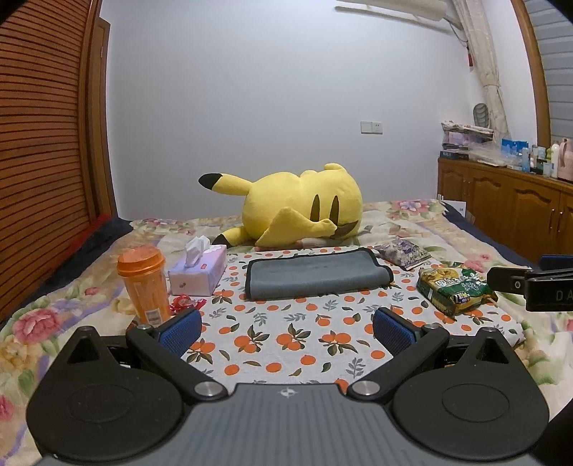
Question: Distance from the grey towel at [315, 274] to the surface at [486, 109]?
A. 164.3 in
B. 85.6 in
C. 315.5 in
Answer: B.

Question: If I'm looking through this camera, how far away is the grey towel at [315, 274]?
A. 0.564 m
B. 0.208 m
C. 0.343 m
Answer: A.

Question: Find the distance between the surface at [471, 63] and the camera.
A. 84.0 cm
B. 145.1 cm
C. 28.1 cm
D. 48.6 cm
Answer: B.

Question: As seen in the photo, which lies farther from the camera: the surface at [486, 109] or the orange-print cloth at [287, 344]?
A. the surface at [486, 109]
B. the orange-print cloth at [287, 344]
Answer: A.

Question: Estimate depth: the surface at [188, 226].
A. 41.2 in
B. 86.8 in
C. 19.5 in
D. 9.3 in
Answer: A.

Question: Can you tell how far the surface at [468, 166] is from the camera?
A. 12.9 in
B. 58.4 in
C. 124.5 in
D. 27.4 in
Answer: B.

